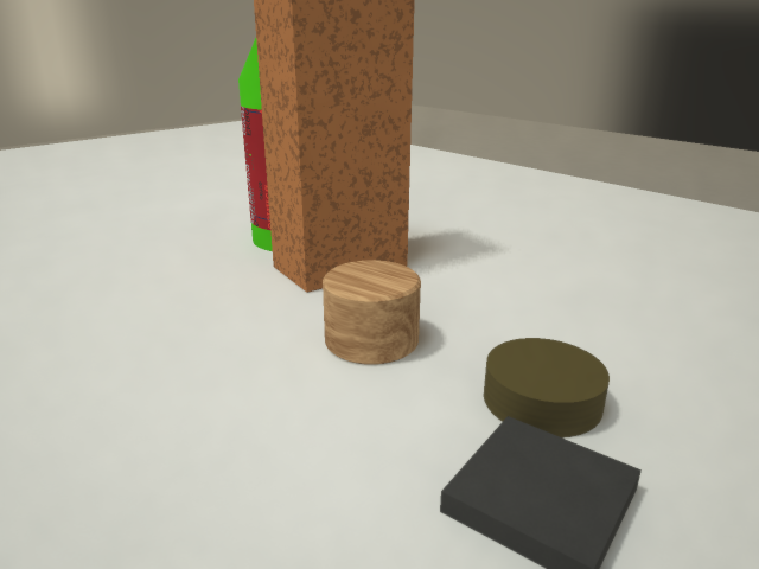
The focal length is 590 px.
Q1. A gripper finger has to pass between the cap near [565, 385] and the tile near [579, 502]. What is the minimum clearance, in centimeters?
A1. About 0.5 centimetres

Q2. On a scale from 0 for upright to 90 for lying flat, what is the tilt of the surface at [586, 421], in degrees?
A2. About 0 deg

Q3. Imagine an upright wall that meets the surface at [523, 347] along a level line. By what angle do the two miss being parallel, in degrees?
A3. About 90 deg

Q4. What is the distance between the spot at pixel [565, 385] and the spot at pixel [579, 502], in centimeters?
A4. About 5.2 centimetres

